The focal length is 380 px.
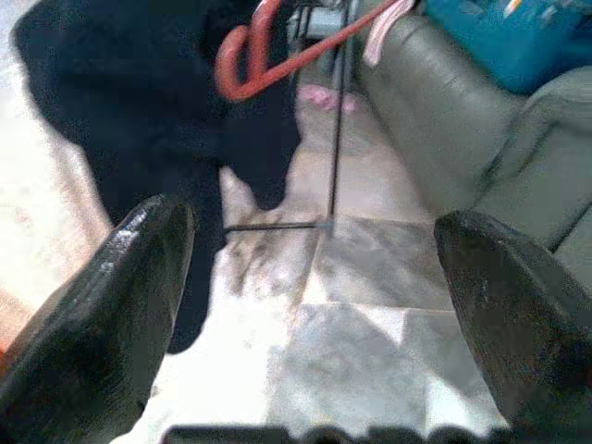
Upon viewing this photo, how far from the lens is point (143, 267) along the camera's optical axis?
0.068 meters

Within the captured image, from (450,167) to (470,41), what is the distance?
31.9 centimetres

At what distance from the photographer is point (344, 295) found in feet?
3.072

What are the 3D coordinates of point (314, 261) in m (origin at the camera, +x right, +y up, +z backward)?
(0.047, -0.114, -1.000)

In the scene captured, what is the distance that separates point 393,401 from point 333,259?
374 millimetres

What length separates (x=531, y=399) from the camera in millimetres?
65

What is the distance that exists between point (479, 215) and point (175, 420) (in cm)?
77.6

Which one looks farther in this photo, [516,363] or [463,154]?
[463,154]

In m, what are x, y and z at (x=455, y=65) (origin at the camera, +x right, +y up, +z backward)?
(0.410, 0.394, -0.960)

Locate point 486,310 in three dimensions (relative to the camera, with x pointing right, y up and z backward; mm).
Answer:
(40, -19, -78)

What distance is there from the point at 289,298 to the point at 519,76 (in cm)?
71.0

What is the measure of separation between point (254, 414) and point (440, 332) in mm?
469

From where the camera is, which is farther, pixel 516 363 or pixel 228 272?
pixel 228 272

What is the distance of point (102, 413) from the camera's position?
62 millimetres

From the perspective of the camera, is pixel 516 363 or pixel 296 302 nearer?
pixel 516 363

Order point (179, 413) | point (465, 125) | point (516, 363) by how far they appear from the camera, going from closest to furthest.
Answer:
point (516, 363)
point (179, 413)
point (465, 125)

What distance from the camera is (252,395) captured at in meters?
0.752

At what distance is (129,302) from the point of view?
0.064 m

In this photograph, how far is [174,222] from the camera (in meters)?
0.085

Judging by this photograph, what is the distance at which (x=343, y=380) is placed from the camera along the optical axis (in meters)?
0.793

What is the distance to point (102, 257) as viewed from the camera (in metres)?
0.066

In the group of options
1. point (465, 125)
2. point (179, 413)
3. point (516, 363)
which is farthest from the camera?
point (465, 125)
